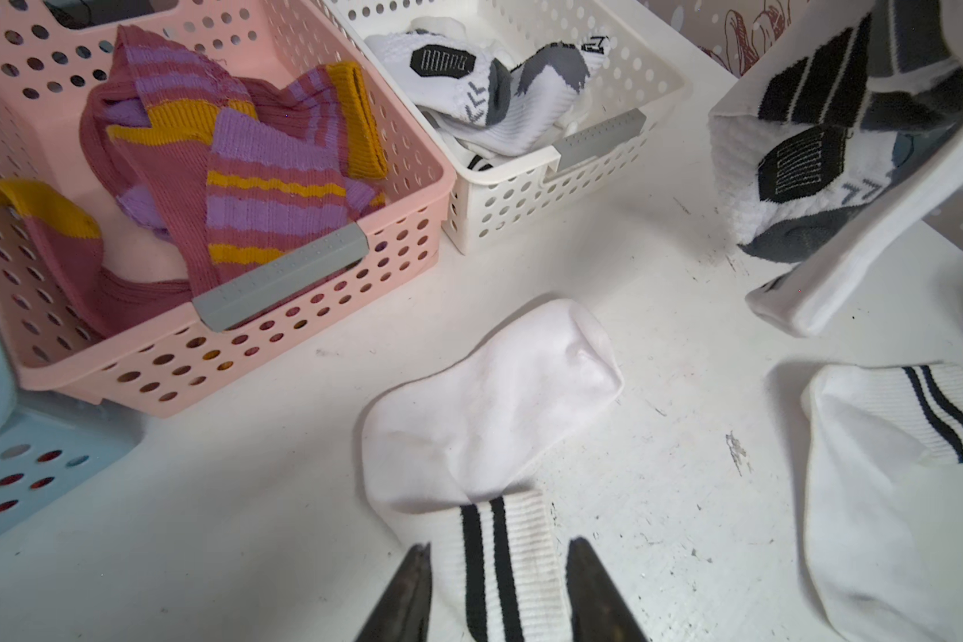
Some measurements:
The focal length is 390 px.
Q1. To stop the small chevron sock at (449, 75) from being pushed sideways into the white sock at (890, 418), which side of the small chevron sock at (449, 75) should a stopper go on, right or left, as the camera sees it?
(A) right
(B) left
A1. (A)

Q2. If you faced the camera, which of your ears, left or right, would be farther from the pink basket at (173, 377)?
(A) left
(B) right
A2. (A)

Q3. If the small chevron sock at (449, 75) were nudged slightly to the right from the camera's view, would the small chevron sock at (449, 75) and the white sock at (890, 418) end up closer together or further apart?
(A) further apart
(B) closer together
A3. (B)

